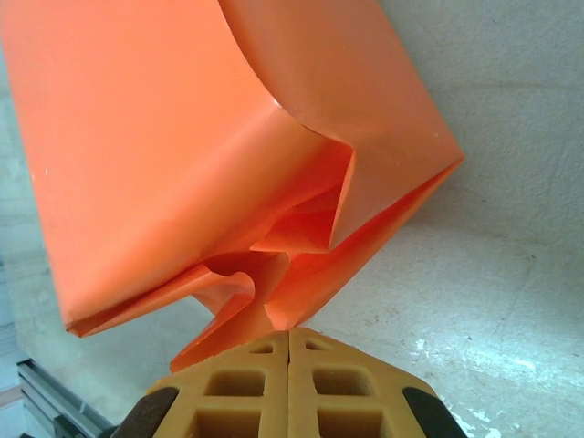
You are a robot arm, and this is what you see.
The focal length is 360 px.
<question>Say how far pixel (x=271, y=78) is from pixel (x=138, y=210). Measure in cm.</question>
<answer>5.5 centimeters</answer>
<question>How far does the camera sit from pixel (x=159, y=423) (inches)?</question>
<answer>2.1 inches</answer>
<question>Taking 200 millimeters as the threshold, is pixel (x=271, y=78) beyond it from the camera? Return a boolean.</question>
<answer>false</answer>
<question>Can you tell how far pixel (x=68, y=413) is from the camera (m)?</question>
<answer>0.451 meters</answer>
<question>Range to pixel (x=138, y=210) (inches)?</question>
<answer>3.9 inches</answer>
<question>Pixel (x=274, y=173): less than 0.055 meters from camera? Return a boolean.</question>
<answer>false</answer>
